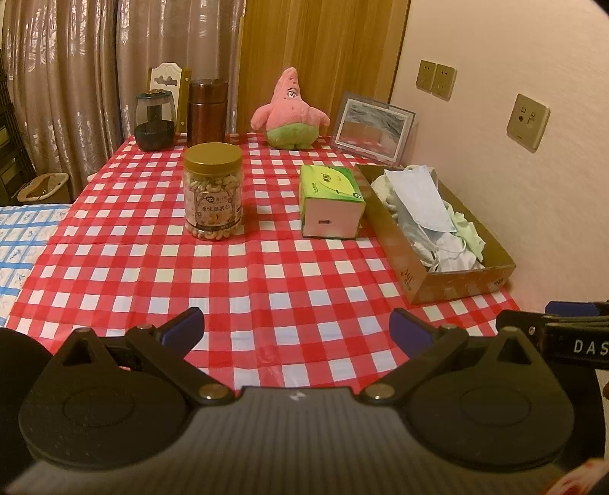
Q1. Does the gold lid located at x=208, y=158 have to shift right or left so it's in the horizontal middle of the photo?
A1. Right

Q2. which way does the gold lid need to move to get to the brown cardboard box located at x=421, y=286? left or right?
A2. Right

Q3. The nut jar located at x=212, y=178 is fixed in place; which horizontal direction should the brown cardboard box located at x=421, y=286 be shifted to reach it?
A3. Left

Q4. If someone slid the brown cardboard box located at x=421, y=286 over to the gold lid, would it travel up or down in the frame?
A4. Up

Q5. In the image, should the nut jar move up or down to reach the brown cardboard box located at x=421, y=286?
A5. Down

